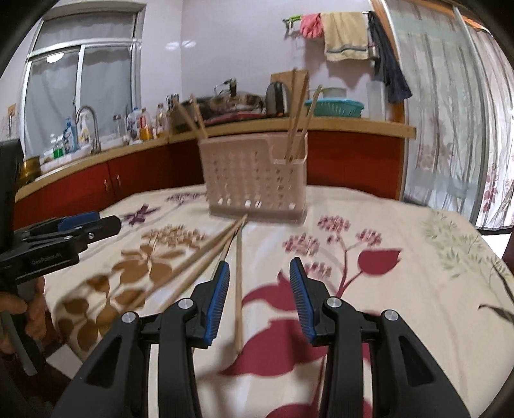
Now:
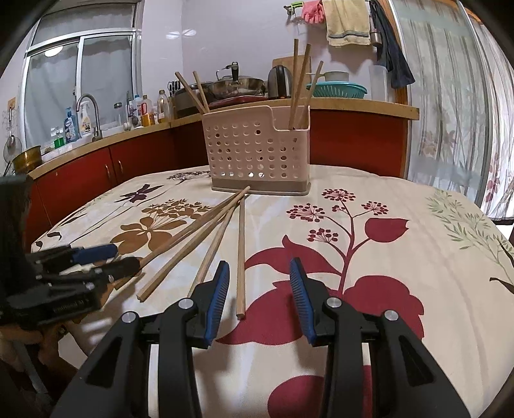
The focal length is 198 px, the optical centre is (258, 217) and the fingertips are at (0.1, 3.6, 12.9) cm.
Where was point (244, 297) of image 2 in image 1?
[242, 334]
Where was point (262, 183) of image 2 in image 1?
[259, 212]
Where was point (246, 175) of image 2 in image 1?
[243, 204]
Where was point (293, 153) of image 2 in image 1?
[290, 183]
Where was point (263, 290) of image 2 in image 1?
[259, 327]
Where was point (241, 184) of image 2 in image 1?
[238, 212]
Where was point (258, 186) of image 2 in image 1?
[255, 214]
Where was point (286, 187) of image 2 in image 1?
[282, 217]
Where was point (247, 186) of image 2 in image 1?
[244, 214]
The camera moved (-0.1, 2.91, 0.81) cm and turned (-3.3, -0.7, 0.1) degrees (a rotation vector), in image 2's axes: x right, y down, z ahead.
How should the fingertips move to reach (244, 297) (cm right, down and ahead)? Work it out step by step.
Match in image 1: (242, 334)
Lens distortion: too large to triangulate
Depth by eye ≈ 14.6 cm
Right of the camera ≈ -1.1 cm
Down from the camera ≈ 6.3 cm
Offset = (right, down, depth) - fingertips = (-1.1, 6.3, 14.6) - (0.1, 3.6, 12.9) = (-1.2, 2.7, 1.7) cm
Between the fingers? no
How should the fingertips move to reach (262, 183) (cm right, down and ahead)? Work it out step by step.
Match in image 1: (259, 212)
Lens distortion: small
Without the rotation = (259, 212) rotated by (3.3, 0.7, -0.1) degrees = (261, 201)
Disparity in y = 201 - 183 = 18 px
Pixels from centre = 201 - 217 = -16 px
Depth = (focal length * move down - pixels from centre * move ahead) / disparity = (198 * 2.91 - (-16) * 0.81) / 18 = (576.18 - (-12.96)) / 18 = 589.14 / 18 = 32.7 cm
Right of the camera = (x - centre x) * depth / focal length = (262 - 258) * 32.7 / 198 = 0.7 cm
Down from the camera = (y - centre y) * depth / focal length = (183 - 217) * 32.7 / 198 = -5.6 cm
Offset = (right, down, depth) - fingertips = (0.7, -5.6, 32.7) - (0.1, 3.6, 12.9) = (0.6, -9.2, 19.8) cm
Between the fingers? no
